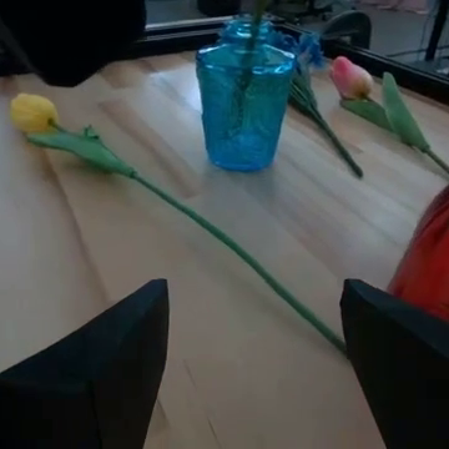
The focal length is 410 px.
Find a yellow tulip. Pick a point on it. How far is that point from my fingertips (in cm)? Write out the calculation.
Where the fingertips would meet: at (260, 295), depth: about 10.9 cm
Yellow tulip: at (33, 114), depth: about 32.6 cm
Forward = object depth - fingertip depth = 32.6 - 10.9 = 21.7 cm
Right of the fingertips: about -16.2 cm
Down from the fingertips: about -10.9 cm
Total distance = sqrt(forward^2 + right^2 + down^2) = sqrt(21.7^2 + (-16.2)^2 + (-10.9)^2) = 29.2 cm
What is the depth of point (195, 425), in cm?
15.4
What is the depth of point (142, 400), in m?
0.081
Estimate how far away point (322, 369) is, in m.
0.174
